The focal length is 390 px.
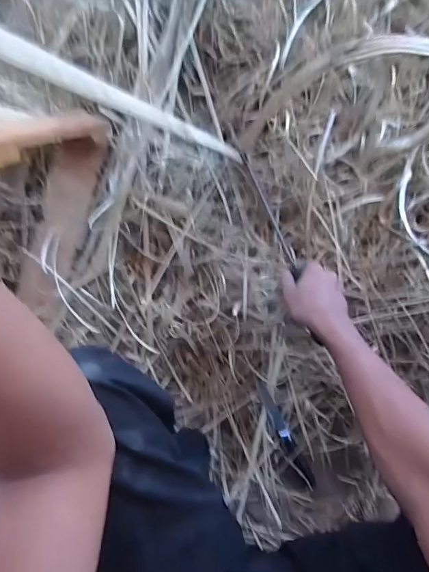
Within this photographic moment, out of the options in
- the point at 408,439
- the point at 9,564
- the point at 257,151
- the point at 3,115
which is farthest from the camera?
the point at 257,151

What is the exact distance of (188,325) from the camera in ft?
2.14

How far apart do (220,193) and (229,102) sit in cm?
17.9

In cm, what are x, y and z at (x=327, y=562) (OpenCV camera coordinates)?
(12.6, 31.0, 39.8)

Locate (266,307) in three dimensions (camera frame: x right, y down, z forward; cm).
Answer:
(8.6, 4.4, 67.1)

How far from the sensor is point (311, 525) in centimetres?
61.7

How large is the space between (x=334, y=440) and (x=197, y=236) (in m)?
0.43

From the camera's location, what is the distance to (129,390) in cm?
32.7

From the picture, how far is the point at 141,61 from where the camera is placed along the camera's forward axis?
0.71 metres

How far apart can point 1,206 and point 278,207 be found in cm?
46.2

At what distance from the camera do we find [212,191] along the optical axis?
2.217 feet

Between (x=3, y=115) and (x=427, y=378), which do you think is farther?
(x=427, y=378)

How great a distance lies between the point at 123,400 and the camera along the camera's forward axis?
0.32 metres

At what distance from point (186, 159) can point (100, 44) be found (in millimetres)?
259

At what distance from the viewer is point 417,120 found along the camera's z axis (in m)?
0.66

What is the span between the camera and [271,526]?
0.60 metres

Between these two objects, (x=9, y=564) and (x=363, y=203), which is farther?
(x=363, y=203)

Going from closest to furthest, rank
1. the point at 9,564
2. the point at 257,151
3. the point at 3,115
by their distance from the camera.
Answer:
the point at 9,564 → the point at 3,115 → the point at 257,151

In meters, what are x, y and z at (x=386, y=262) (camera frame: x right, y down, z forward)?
(0.271, -0.030, 0.661)

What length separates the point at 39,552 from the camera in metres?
0.19

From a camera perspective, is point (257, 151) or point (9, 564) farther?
point (257, 151)

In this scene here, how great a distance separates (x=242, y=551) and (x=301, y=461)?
0.28 metres

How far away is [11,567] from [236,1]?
2.621 ft
